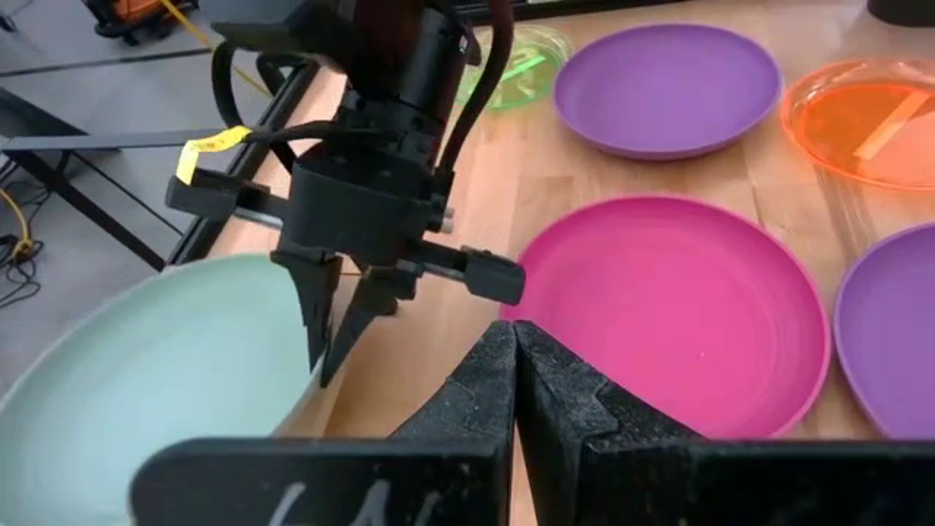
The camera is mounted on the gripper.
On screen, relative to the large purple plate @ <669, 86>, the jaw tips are lower.
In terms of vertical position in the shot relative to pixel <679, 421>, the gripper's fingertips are further up.
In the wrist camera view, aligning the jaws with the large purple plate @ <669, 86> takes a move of 7.2 inches to the right and 2.5 inches up.
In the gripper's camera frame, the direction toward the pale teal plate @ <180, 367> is down.
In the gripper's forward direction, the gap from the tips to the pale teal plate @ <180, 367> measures 6.9 inches.
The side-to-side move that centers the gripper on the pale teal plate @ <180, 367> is 8.1 inches to the left.
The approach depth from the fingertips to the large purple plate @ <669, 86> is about 15.7 inches.
